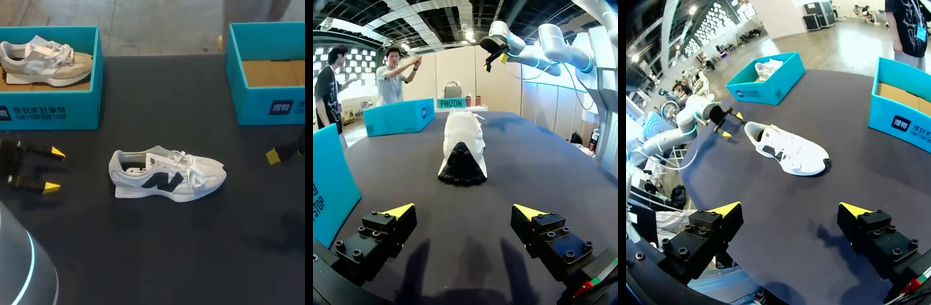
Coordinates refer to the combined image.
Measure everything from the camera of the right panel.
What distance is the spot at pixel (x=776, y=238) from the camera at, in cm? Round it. It's 34 centimeters away.
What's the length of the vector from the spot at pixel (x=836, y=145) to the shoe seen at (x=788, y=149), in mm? Around 158 millimeters.
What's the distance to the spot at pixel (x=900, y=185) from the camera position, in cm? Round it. About 25 centimeters from the camera.
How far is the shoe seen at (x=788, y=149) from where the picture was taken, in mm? Estimated at 379 millimeters.
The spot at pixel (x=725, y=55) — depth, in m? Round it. Around 5.49 meters.
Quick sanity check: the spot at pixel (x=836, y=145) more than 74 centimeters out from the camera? No.
